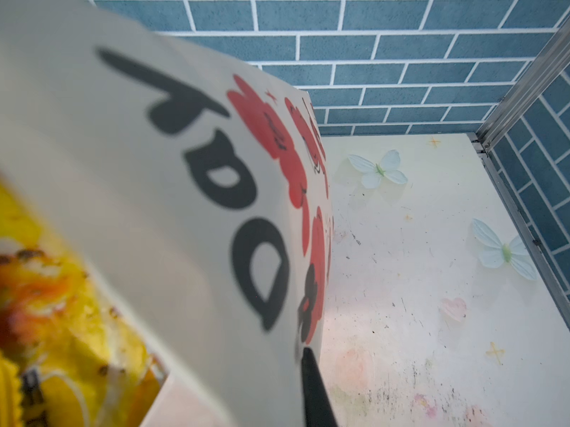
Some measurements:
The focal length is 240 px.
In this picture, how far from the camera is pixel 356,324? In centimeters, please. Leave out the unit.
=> 33.2
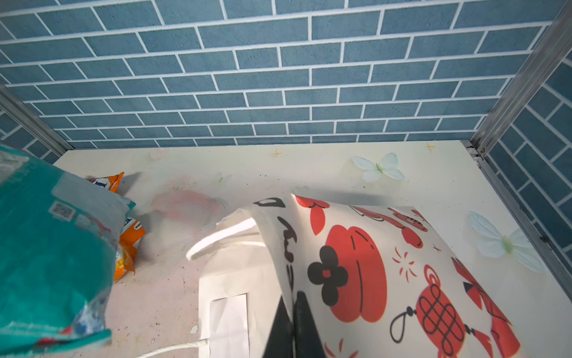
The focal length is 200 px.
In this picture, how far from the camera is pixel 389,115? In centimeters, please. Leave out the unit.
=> 48.9
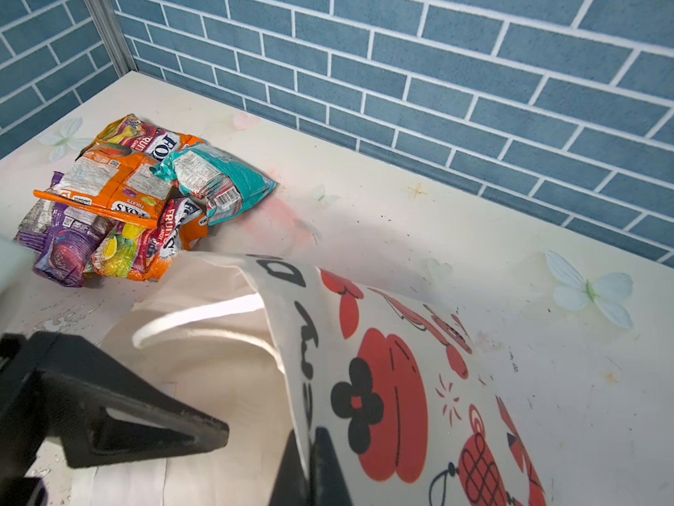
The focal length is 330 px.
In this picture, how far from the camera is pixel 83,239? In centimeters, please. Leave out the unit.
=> 38.8
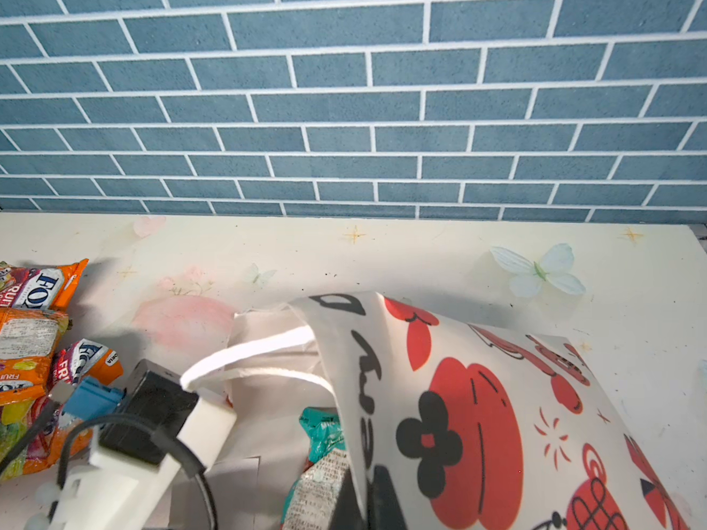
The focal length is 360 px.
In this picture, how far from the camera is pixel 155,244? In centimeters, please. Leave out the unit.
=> 55.5
